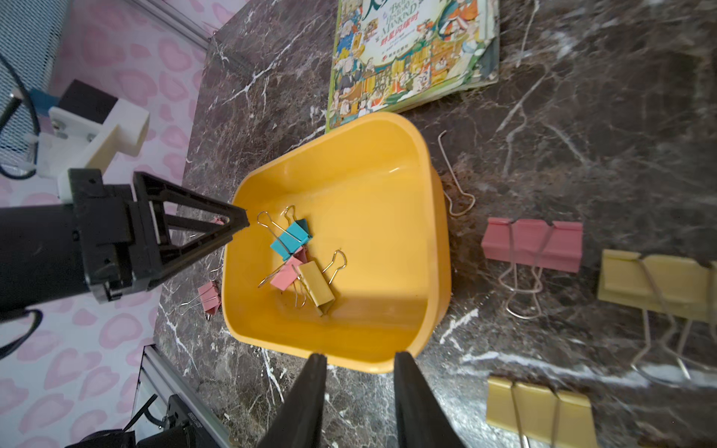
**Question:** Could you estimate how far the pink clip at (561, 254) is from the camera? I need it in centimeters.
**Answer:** About 14.2 centimeters.

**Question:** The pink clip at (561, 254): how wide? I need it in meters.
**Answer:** About 0.028 meters.

